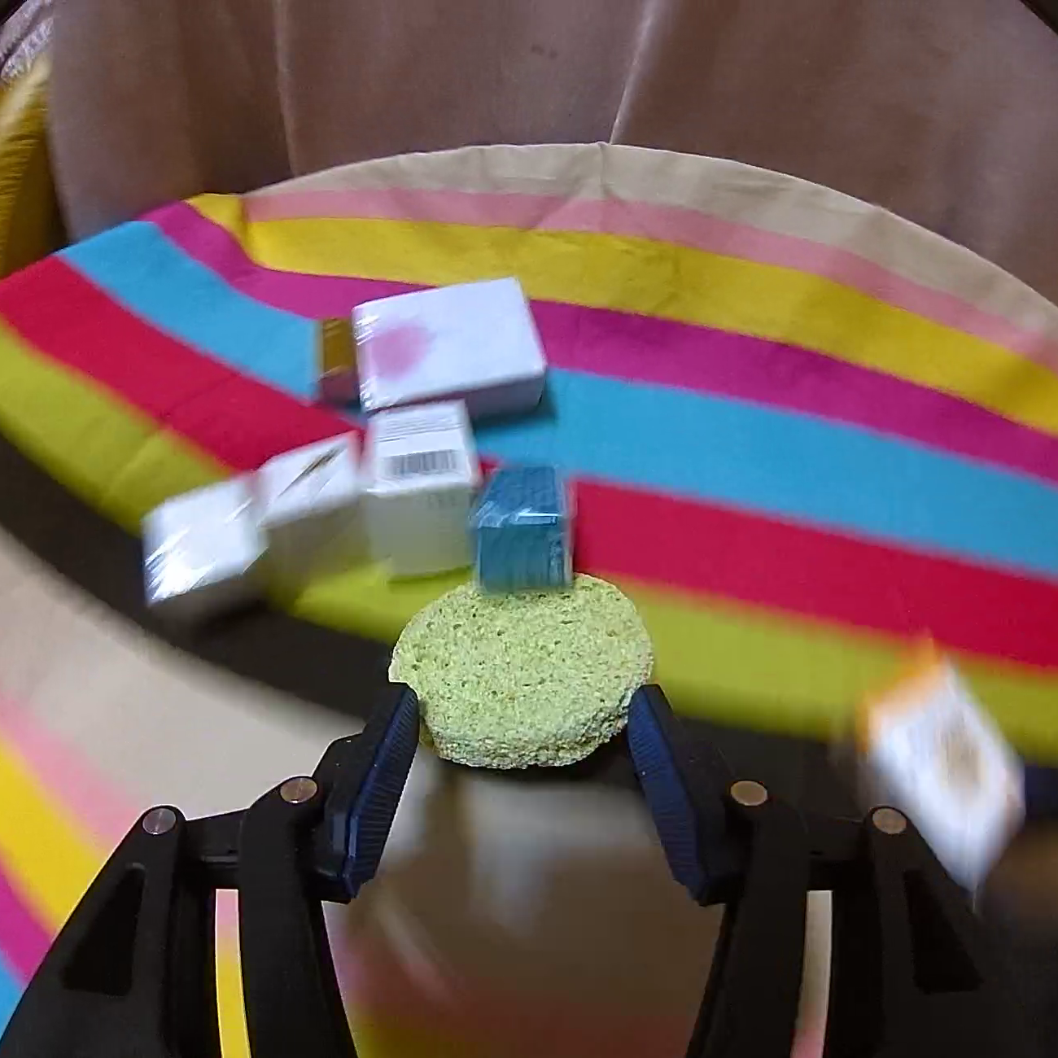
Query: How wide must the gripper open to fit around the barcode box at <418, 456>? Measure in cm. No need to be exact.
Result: 4 centimeters
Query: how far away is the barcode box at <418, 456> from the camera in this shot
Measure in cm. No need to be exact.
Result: 17 centimeters
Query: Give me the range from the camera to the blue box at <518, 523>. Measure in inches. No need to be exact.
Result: 6 inches
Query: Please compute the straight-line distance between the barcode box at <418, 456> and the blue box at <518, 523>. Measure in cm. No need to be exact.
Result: 5 centimeters
